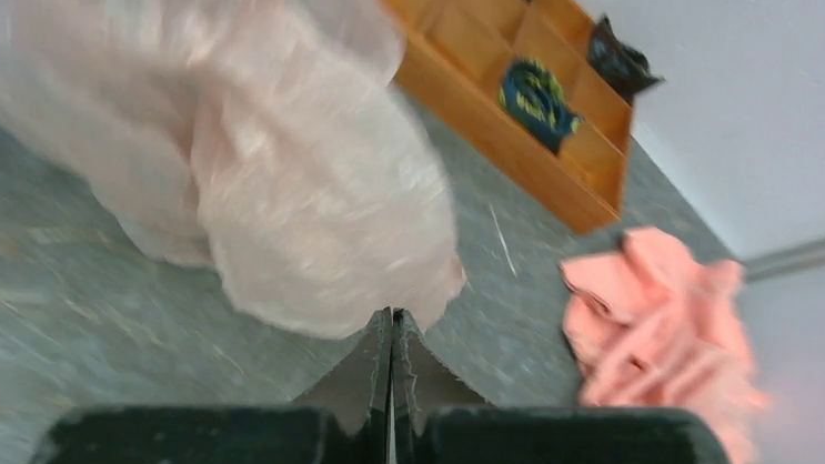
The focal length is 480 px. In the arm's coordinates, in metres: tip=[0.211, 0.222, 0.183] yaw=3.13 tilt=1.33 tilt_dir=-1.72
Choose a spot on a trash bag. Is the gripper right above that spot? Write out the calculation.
Trash bag: pixel (218, 106)
Where the gripper would land: (260, 392)
Error right in the picture ≈ -0.060 m
Error up in the picture ≈ 0.069 m
Picture right, in the arm's axes = (cos(yaw), sin(yaw)) = (cos(3.13), sin(3.13)) = (-1.000, 0.012)
Picture up, in the arm's axes = (-sin(yaw), cos(yaw)) = (-0.012, -1.000)
Move = error right * picture right + error up * picture up = -0.060 * (-1.000, 0.012) + 0.069 * (-0.012, -1.000) = (0.059, -0.070) m
New position = tip + move = (0.211, 0.222) + (0.059, -0.070) = (0.270, 0.152) m
Distance to move = sqrt(0.059^2 + (-0.070)^2) = 0.092 m
Lined up (within 0.02 m)? 0.092 >= 0.02, so no
